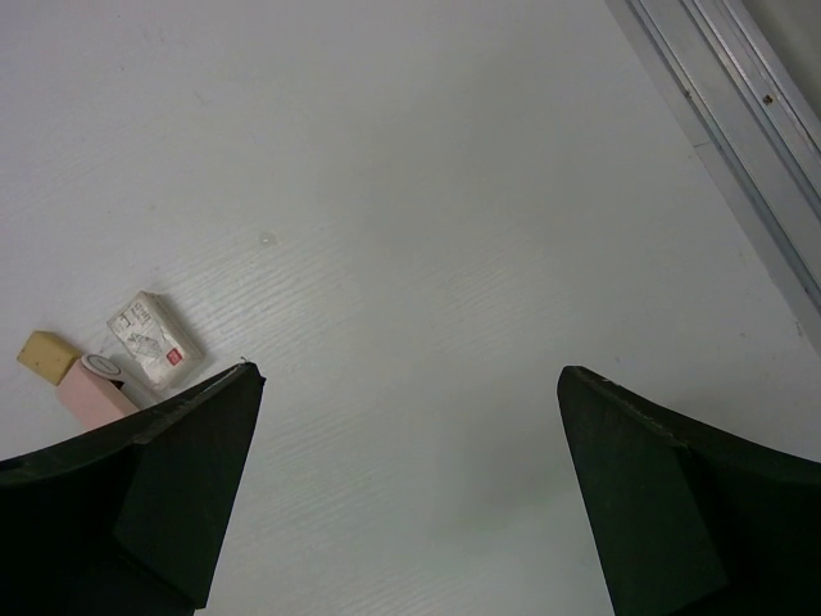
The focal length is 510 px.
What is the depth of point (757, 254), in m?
0.290
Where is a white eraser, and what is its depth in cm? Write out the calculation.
Location: (144, 326)
Edges: (127, 305), (182, 376)
Apparent size = √((182 − 127)² + (376 − 305)²) = 90 px
Physical size ≈ 5.5 cm
Depth = focal length × physical size ÷ apparent size = 510 × 5.5 ÷ 90 = 31.2 cm
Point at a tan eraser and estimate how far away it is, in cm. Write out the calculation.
Location: (46, 353)
Edges: (37, 372), (61, 337)
Apparent size = √((61 − 37)² + (372 − 337)²) = 42 px
Physical size ≈ 2.5 cm
Depth = focal length × physical size ÷ apparent size = 510 × 2.5 ÷ 42 = 30.4 cm
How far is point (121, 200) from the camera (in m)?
0.327
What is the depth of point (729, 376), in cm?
28.4
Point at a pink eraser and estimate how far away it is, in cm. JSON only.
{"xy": [95, 401], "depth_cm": 28.0}
